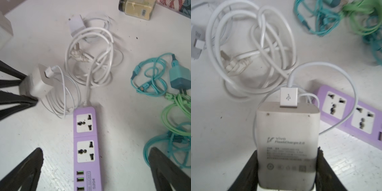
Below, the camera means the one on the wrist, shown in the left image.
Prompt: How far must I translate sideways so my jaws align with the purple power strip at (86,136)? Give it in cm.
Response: left: 1.9

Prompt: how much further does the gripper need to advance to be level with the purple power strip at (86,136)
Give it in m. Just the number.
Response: 0.100

